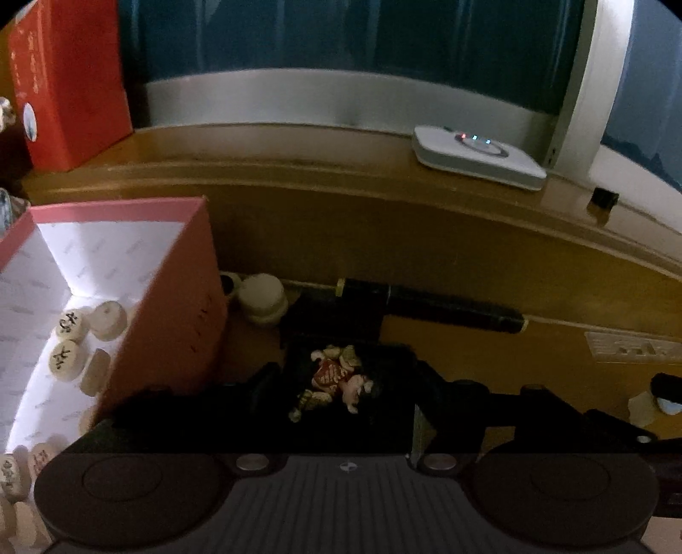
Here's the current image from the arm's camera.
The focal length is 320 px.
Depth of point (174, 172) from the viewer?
18.8 centimeters.

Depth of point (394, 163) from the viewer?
19.8 centimeters.

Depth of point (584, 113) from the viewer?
19.1 centimeters.

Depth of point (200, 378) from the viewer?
16.0 centimeters.

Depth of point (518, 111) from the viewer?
23.6 centimeters.

